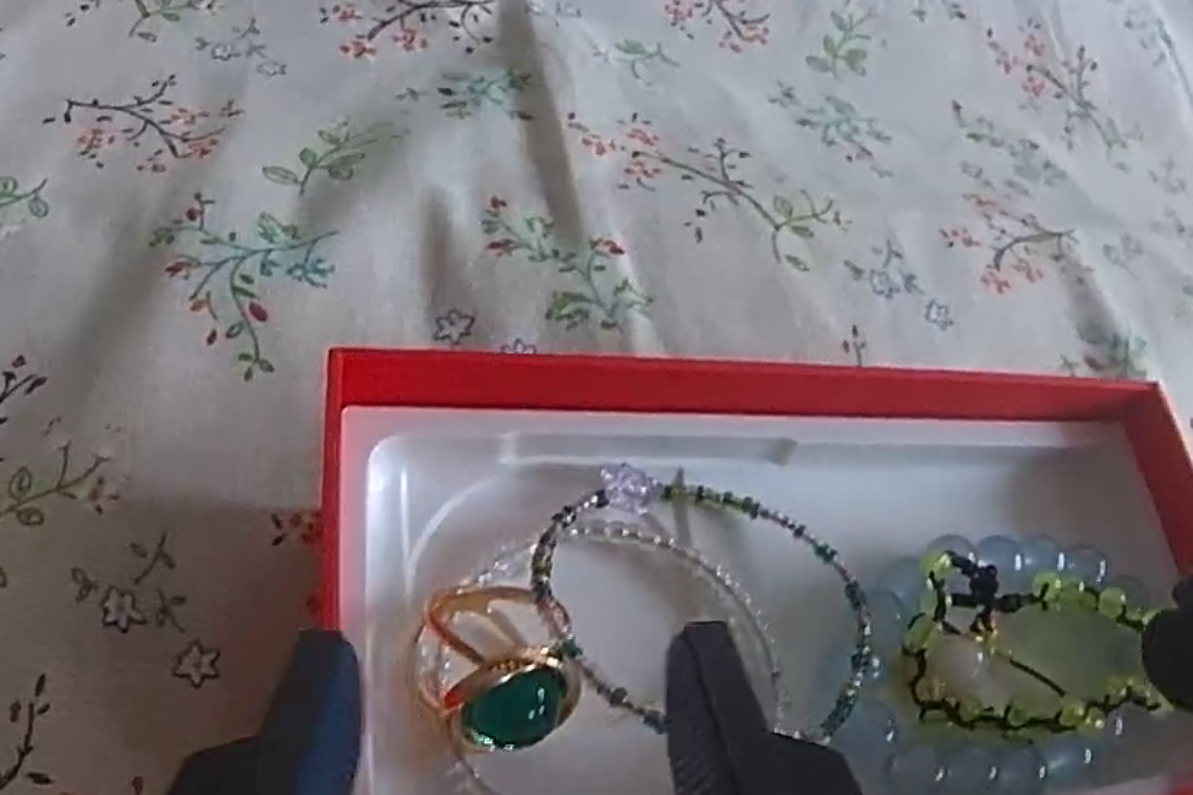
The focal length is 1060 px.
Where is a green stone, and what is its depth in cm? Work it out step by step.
Pixel: (517, 714)
Edges: (472, 741), (565, 683)
Span in pixels = √((565 − 472)² + (741 − 683)²) = 110 px
True span ≈ 1.7 cm
Depth = focal length × true span ÷ span in pixels = 1060 × 1.7 ÷ 110 = 16.4 cm
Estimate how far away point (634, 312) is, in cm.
26.2
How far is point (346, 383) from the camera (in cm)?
18.2
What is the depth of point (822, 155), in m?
0.33
